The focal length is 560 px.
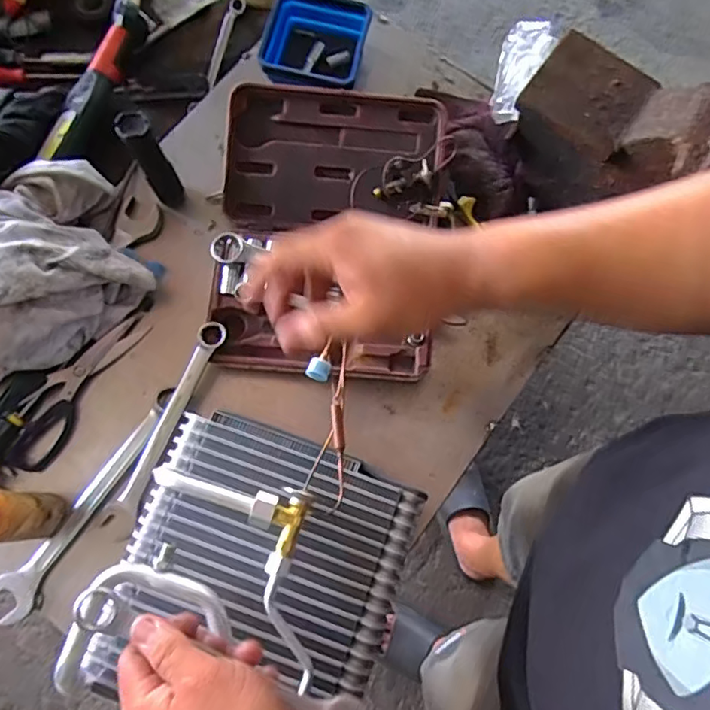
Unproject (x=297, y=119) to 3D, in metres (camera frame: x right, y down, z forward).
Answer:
(-0.063, -0.256, 0.610)

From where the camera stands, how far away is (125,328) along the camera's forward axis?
603 mm

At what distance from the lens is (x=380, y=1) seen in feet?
5.069

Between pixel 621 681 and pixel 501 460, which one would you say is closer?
pixel 621 681

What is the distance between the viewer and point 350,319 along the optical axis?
35.3 cm

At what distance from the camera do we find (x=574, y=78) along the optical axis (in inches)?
21.00

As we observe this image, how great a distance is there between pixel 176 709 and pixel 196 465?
210 mm

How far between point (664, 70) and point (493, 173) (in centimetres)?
133.2

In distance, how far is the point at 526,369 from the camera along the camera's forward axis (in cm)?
60.6

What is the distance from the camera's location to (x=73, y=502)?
566 millimetres

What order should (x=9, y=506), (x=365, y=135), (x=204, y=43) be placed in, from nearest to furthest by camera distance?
(x=9, y=506) < (x=365, y=135) < (x=204, y=43)

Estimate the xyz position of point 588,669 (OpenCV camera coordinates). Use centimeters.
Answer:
(12.7, 17.1, 30.4)

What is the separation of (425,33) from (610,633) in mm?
1659

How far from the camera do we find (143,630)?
0.351 metres

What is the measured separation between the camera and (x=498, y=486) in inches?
52.69

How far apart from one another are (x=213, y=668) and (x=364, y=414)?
12.07 inches

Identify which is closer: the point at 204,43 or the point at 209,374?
the point at 209,374

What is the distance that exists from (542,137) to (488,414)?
0.943 feet

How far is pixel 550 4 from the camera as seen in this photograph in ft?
5.153

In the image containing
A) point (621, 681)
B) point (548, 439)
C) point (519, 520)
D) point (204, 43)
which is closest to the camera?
point (621, 681)

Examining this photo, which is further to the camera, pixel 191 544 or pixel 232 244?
pixel 232 244

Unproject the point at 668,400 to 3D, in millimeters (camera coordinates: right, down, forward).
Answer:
(783, 114, 1395)

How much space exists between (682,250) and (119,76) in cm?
62.9
